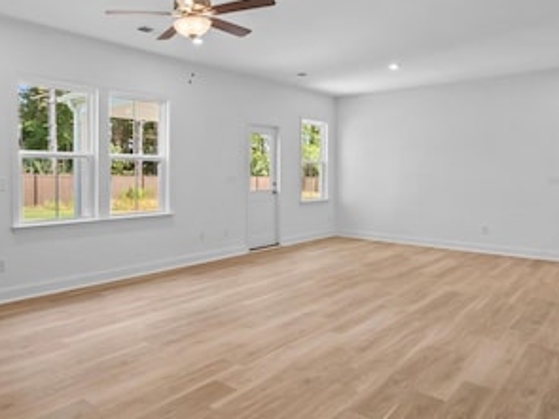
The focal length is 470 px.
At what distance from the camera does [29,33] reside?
4308 millimetres

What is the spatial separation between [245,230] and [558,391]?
479cm

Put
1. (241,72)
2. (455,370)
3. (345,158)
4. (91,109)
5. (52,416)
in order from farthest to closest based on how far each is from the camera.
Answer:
(345,158), (241,72), (91,109), (455,370), (52,416)

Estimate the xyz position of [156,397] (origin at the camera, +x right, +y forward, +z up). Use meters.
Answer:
(-0.72, 2.69, -1.05)

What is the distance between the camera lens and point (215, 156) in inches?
263

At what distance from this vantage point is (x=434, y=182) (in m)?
8.37

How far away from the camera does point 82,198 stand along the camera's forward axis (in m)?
5.03

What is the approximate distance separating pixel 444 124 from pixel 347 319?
5013 millimetres

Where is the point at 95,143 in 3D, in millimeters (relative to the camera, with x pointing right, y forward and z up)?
(-2093, 5032, 755)

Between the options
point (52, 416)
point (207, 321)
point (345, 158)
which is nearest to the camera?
point (52, 416)

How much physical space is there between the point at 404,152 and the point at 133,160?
497cm

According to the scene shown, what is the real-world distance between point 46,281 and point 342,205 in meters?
6.00

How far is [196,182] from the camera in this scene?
21.0 feet

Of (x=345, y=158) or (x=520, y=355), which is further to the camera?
(x=345, y=158)

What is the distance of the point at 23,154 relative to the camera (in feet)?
14.5

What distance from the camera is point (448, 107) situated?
8146 mm

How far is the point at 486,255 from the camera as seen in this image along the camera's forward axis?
308 inches

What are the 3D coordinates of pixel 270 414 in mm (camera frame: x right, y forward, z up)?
(-81, 2609, -1062)

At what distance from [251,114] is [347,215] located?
3.10m

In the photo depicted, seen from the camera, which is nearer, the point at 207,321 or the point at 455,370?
the point at 455,370

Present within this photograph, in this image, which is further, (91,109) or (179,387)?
(91,109)

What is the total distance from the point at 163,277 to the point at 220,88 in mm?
2831

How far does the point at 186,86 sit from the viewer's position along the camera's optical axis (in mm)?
6113
